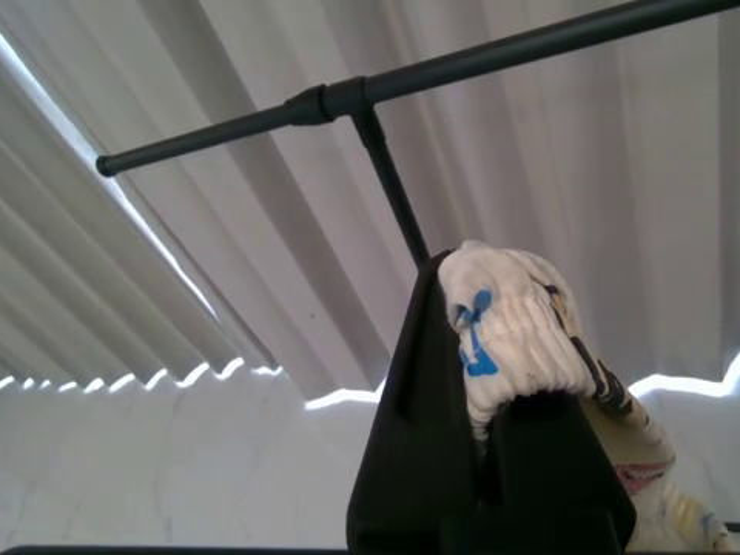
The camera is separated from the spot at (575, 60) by 85.6 centimetres.
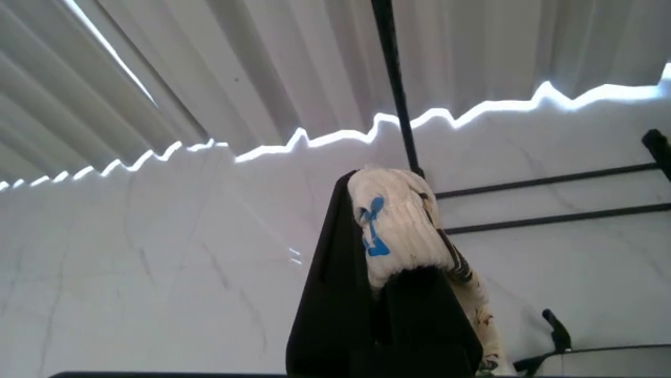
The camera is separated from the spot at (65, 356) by 117.4 centimetres.
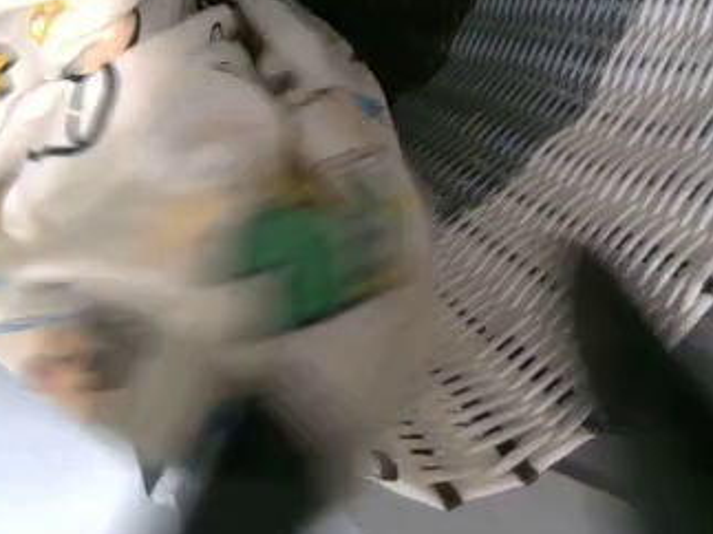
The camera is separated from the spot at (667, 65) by 33.9 centimetres.
